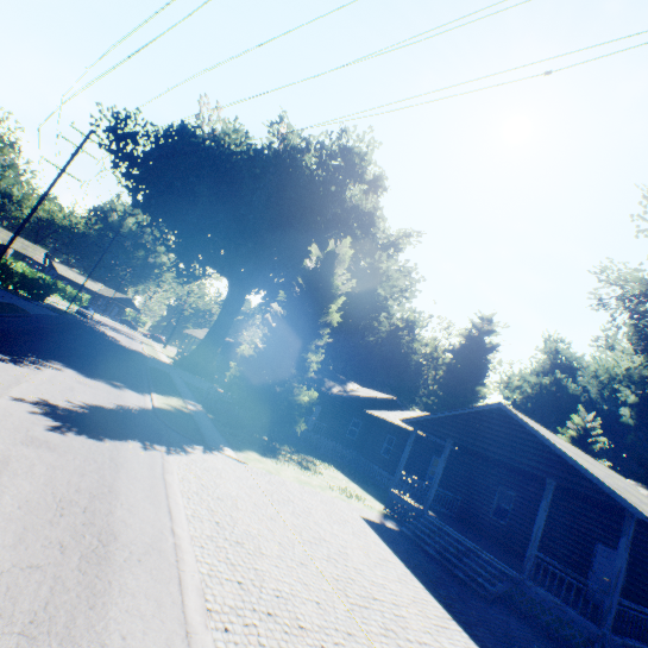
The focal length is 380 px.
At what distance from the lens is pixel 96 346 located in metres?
28.9

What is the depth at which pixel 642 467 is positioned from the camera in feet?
155

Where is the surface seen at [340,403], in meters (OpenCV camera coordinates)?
(1.38, 6.62, 32.61)

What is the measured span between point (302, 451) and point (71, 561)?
22.4 m

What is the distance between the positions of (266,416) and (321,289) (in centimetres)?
858

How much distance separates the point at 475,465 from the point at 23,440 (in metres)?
21.8

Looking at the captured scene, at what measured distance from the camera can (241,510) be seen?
10130mm

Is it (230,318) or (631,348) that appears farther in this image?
(230,318)

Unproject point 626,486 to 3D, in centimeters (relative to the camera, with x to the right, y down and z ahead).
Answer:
(1239, 663, 1620)

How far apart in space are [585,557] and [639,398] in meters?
11.8

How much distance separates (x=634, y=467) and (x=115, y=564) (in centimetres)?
6605

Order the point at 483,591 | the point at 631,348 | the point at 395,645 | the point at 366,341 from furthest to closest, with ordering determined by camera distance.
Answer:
the point at 366,341 > the point at 631,348 > the point at 483,591 > the point at 395,645

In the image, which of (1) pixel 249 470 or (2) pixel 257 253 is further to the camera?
(2) pixel 257 253

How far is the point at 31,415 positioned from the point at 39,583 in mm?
6351

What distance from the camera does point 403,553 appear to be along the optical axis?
13863 millimetres

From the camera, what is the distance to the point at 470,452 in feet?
68.7

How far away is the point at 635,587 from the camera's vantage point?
49.4 ft

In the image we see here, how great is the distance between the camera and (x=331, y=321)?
79.7 ft

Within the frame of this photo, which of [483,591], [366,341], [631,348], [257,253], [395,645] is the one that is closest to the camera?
[395,645]

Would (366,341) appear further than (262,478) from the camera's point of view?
Yes

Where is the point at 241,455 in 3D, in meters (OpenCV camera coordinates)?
(-3.49, 5.54, 16.45)

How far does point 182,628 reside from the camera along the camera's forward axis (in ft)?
16.9

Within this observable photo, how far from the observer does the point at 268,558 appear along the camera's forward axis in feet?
27.0
